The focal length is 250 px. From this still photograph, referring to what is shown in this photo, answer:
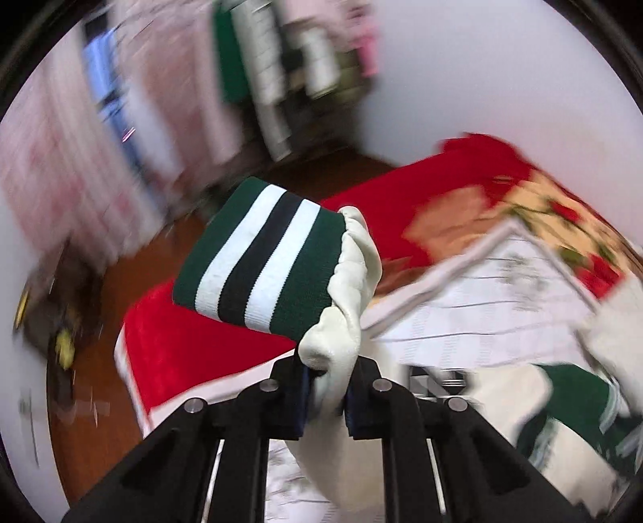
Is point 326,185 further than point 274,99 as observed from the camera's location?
Yes

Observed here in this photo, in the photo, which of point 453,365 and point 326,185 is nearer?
point 453,365

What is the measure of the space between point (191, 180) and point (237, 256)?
1.372 m

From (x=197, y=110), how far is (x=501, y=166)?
4.451 feet

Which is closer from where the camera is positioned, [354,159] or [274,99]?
[274,99]

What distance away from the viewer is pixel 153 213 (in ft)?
3.847

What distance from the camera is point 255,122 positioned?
1068 mm

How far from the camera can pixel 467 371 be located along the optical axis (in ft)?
0.958

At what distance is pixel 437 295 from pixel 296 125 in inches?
43.95

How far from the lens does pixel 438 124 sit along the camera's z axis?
3.139 feet

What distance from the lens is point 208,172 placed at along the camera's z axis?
3.904 ft

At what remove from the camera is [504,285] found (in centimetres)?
33.2

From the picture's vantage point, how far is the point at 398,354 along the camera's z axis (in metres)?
0.325

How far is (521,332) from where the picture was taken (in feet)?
0.973

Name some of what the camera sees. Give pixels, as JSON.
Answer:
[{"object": "ribbed-knit striped cuff", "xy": [257, 250]}]

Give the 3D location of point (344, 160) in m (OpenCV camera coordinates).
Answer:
(0.148, -0.745, 1.533)

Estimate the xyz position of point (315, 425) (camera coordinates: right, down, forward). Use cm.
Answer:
(-0.3, 6.4, 8.6)

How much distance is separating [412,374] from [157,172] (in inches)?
56.33
